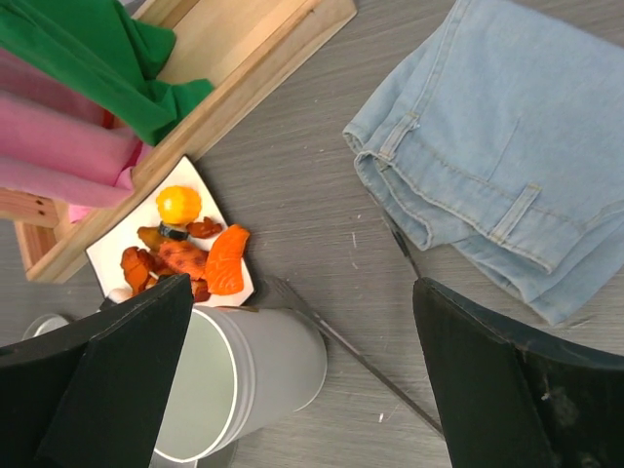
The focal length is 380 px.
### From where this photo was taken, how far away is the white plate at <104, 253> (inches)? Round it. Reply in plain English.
The white plate at <104, 253> lies at roughly 21 in from the camera.

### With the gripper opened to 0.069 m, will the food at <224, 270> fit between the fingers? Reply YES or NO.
YES

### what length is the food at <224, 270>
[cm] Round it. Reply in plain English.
At full length, the food at <224, 270> measures close to 8 cm.

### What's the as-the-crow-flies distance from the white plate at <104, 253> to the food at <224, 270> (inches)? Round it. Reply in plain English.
The straight-line distance between the white plate at <104, 253> and the food at <224, 270> is 9 in.

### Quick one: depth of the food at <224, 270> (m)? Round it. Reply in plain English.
Seen from the camera, the food at <224, 270> lies at a depth of 0.42 m.

